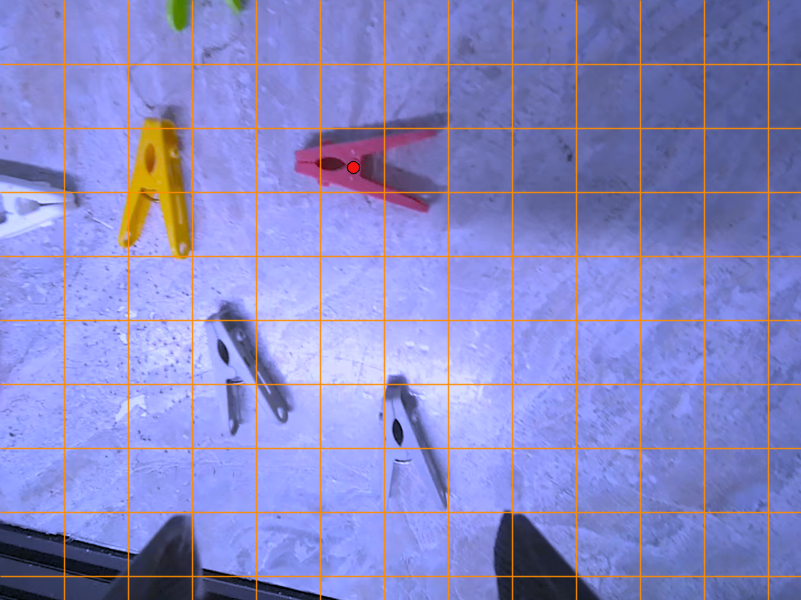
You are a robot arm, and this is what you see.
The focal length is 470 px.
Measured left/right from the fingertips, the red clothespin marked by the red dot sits 0.5 cm right.
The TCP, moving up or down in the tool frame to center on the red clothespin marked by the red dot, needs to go 4.1 cm up.
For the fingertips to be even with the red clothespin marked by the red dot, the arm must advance 12.2 cm.
